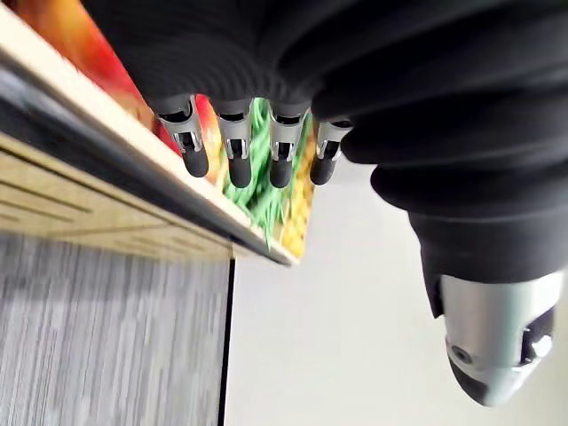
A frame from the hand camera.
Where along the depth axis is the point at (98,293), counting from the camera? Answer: 78.5 cm
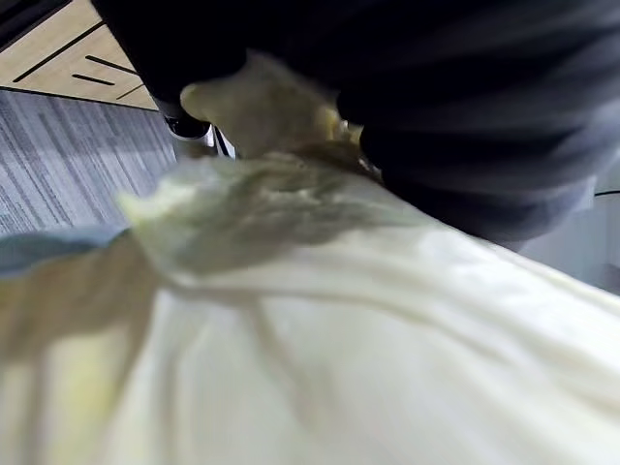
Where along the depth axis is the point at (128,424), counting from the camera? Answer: 10.0 cm
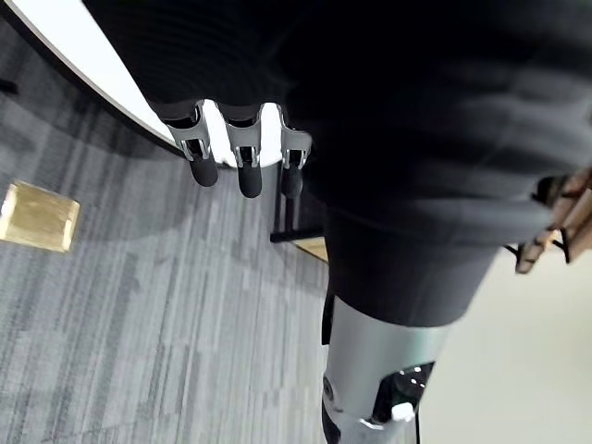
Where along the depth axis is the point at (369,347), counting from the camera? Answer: 8.1 cm
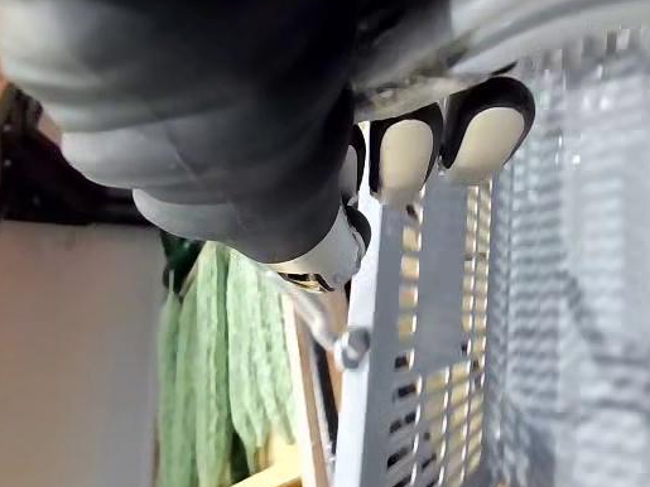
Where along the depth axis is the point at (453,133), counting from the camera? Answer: 9.3 cm
